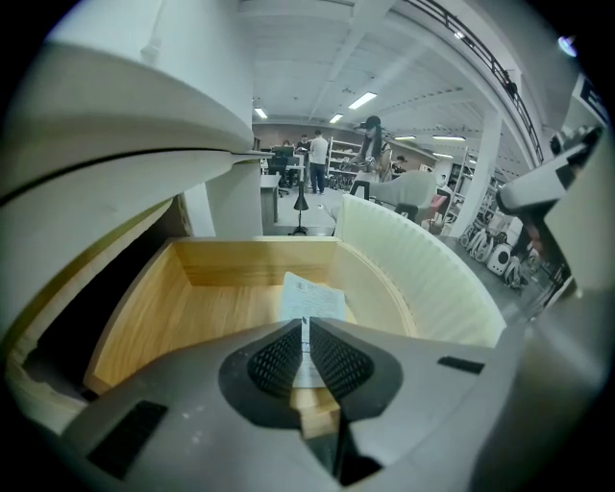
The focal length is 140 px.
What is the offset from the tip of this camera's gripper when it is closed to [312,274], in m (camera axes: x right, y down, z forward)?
(0.005, -0.001, 0.169)

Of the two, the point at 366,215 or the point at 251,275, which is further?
the point at 251,275

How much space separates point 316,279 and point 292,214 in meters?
2.382

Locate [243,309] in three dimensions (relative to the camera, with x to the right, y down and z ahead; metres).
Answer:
(-0.104, 0.105, 0.222)

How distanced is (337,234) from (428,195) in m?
0.705

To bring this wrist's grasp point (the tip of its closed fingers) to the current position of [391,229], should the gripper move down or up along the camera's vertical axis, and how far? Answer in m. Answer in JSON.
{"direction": "up", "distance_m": 0.076}

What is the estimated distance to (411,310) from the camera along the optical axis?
0.130 meters

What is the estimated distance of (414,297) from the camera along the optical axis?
12.9 cm

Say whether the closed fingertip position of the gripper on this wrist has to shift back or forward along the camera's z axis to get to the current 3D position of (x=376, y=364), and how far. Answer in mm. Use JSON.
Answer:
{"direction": "back", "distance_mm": 64}

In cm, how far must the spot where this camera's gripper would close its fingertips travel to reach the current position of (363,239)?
14.1

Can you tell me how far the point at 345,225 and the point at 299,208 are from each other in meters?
1.100

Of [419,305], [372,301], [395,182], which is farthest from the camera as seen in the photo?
[395,182]

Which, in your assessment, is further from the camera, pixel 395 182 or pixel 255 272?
pixel 395 182

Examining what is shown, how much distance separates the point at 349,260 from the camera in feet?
0.755

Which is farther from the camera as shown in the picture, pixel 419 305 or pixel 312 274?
pixel 312 274

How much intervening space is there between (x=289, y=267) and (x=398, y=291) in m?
0.176

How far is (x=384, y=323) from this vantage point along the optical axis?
0.511 feet

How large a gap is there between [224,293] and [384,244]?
0.276 meters

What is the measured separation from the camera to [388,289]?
6.23 inches

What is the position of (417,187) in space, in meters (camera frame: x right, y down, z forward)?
(0.651, -0.348, 0.689)

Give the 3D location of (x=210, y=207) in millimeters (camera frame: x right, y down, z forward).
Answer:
(-481, -205, 646)

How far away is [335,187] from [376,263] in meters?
5.372

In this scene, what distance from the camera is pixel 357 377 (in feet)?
0.180

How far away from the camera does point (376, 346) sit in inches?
2.26

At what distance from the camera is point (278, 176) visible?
6.945ft

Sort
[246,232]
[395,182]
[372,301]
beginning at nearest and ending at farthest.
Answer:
[372,301]
[246,232]
[395,182]

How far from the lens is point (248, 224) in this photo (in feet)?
2.435
